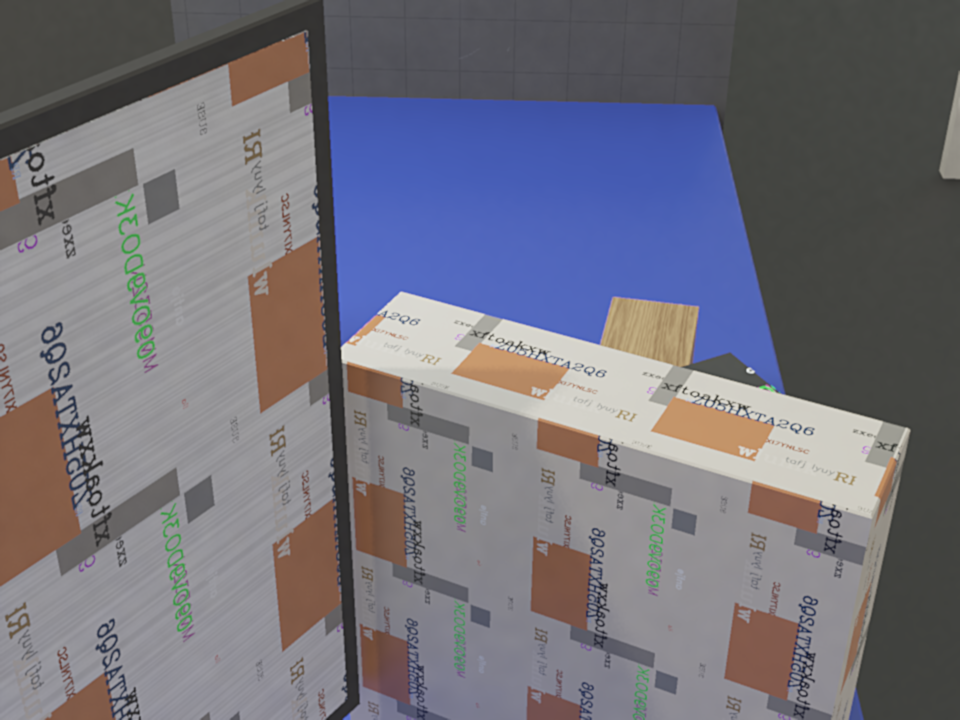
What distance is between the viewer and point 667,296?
1.148m

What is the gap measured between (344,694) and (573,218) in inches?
27.33

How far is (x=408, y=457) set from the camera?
56.9 cm

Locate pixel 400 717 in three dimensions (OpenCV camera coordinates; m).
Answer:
(-0.036, 0.162, 0.654)

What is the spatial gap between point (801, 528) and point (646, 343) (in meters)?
0.455

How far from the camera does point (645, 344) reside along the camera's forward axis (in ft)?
3.106

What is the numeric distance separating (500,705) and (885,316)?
2.416 meters

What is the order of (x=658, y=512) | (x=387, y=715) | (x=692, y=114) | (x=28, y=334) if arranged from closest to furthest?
(x=28, y=334) → (x=658, y=512) → (x=387, y=715) → (x=692, y=114)

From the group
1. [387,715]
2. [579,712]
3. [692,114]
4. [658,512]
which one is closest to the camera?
[658,512]

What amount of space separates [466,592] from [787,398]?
154 millimetres

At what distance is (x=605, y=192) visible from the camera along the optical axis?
1300 millimetres

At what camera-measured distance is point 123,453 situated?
0.464 m

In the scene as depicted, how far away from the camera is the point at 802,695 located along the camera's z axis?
1.760 feet

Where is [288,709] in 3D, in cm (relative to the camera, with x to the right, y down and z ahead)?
(-7.9, 14.5, 60.0)

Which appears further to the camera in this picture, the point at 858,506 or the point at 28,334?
the point at 858,506

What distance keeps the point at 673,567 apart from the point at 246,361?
174mm

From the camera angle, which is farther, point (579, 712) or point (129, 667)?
point (579, 712)

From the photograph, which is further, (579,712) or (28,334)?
(579,712)

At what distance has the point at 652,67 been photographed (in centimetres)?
144.5

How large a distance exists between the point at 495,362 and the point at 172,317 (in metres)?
0.143

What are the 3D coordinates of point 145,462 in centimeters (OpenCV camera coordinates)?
(-11.0, 3.4, 47.5)

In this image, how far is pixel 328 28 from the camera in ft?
4.710

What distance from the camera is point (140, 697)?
51.5 cm
